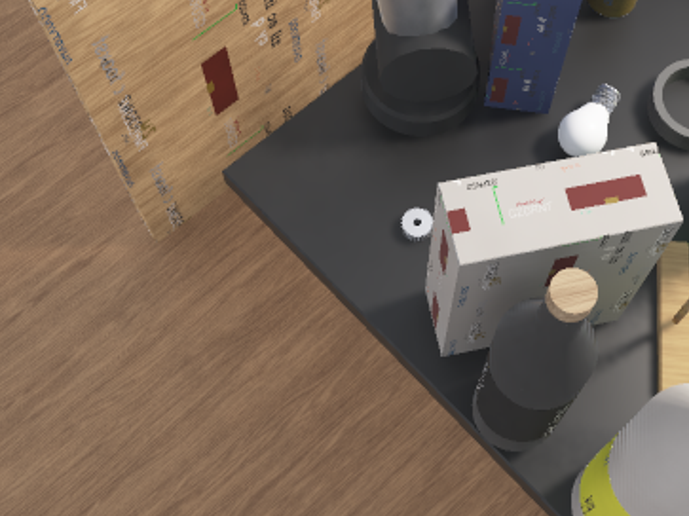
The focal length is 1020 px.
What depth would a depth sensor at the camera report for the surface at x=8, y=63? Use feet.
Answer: 6.2
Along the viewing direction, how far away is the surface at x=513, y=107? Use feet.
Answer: 3.3
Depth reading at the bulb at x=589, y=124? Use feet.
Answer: 3.1
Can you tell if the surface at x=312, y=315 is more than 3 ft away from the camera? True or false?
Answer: True.
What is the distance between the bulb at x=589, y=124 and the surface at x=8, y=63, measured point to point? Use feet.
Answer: 4.2
